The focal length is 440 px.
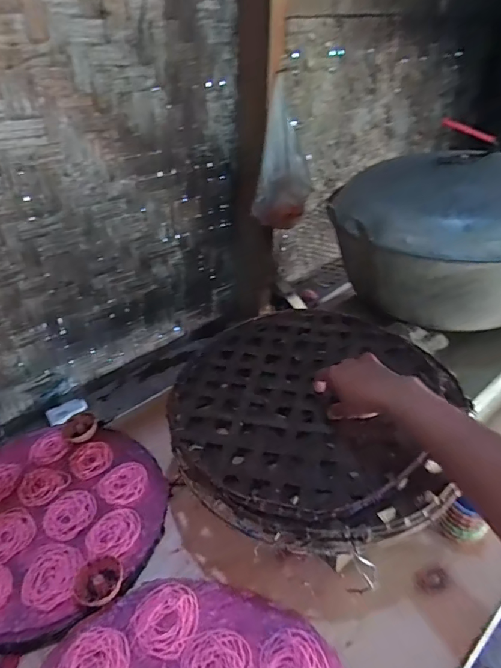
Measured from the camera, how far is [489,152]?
0.785 metres

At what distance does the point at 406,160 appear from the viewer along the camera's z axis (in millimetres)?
864

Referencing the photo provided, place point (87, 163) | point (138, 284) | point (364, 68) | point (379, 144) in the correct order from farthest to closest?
point (379, 144) → point (364, 68) → point (138, 284) → point (87, 163)

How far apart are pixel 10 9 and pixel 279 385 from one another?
66.8 cm

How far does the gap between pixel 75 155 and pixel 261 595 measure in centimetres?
77.4

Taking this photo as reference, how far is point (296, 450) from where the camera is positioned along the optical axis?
583 mm

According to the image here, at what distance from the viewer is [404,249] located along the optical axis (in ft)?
2.343

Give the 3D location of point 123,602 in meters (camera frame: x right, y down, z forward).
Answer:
(-0.161, 0.341, 0.561)

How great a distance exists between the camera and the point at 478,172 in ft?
2.484

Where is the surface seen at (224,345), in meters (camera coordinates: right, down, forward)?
(-0.044, 0.020, 0.746)

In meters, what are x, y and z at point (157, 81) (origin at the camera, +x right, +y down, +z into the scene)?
(-0.177, -0.477, 0.835)

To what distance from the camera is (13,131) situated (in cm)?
71.2

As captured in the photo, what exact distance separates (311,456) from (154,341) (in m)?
0.650

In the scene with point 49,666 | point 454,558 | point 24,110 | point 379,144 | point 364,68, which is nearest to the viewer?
point 49,666

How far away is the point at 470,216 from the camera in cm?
67.4

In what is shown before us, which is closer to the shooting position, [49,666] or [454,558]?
[49,666]

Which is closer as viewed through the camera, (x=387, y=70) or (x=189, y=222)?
(x=189, y=222)

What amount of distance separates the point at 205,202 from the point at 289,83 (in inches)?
14.07

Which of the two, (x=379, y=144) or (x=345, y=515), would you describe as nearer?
(x=345, y=515)

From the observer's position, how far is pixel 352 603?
56.6cm

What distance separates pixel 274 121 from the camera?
36.71 inches

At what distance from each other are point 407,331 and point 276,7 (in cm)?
66.2

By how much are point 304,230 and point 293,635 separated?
3.506 feet
